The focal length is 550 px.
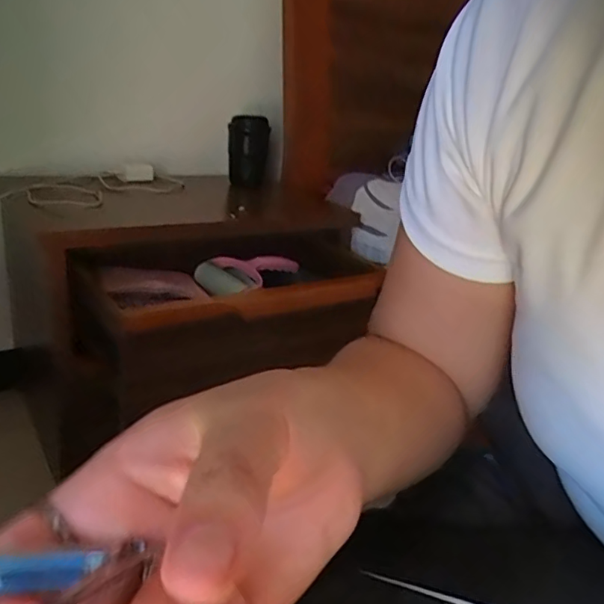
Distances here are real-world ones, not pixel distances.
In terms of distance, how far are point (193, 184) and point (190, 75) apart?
21.8cm

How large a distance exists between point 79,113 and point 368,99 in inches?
29.55

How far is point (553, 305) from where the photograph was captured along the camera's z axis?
0.234m

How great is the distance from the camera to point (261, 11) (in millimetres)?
1175

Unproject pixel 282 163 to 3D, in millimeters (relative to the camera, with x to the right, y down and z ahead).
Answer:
(-46, -320, 1275)

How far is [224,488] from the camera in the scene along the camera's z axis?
0.113m

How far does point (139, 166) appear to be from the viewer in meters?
1.111

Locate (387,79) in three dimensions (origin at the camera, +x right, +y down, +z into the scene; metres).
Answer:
(0.213, -0.553, 1.374)

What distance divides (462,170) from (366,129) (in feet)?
3.785

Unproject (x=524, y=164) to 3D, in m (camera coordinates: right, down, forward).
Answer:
(0.094, -0.058, 0.234)

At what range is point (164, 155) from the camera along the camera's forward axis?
1.151 metres

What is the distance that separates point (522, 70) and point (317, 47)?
3.594 ft

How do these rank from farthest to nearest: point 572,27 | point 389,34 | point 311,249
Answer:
point 389,34, point 311,249, point 572,27

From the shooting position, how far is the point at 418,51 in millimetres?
1415

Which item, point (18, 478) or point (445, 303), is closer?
point (445, 303)

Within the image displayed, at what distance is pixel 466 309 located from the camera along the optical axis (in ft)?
0.987

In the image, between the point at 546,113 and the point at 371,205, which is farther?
the point at 371,205

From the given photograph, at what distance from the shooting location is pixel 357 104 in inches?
52.25

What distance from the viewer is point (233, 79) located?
1182 millimetres

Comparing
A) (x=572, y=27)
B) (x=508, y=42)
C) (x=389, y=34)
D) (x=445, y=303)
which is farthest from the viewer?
(x=389, y=34)

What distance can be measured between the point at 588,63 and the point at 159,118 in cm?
94.8

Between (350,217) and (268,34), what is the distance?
1.542ft
